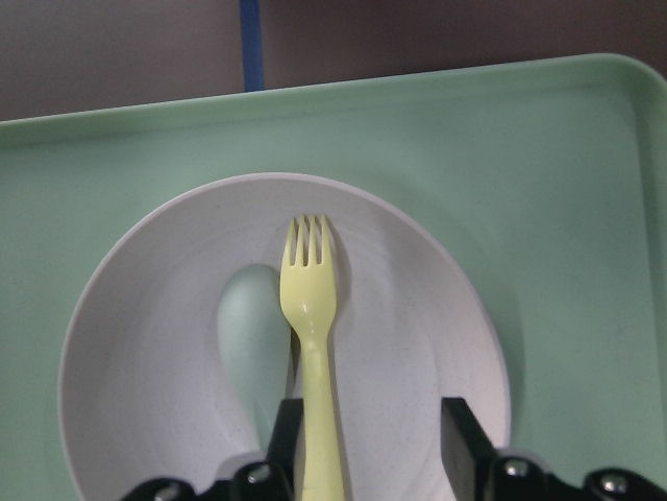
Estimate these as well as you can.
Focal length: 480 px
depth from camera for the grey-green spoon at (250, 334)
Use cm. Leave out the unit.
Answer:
21.3
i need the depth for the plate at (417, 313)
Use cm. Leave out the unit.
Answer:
21.8
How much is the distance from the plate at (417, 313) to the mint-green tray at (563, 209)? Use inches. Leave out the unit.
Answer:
3.2
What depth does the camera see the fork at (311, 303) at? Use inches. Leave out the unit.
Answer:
8.3
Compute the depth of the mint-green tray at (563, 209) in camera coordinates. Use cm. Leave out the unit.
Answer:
21.9
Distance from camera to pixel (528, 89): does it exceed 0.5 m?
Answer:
no
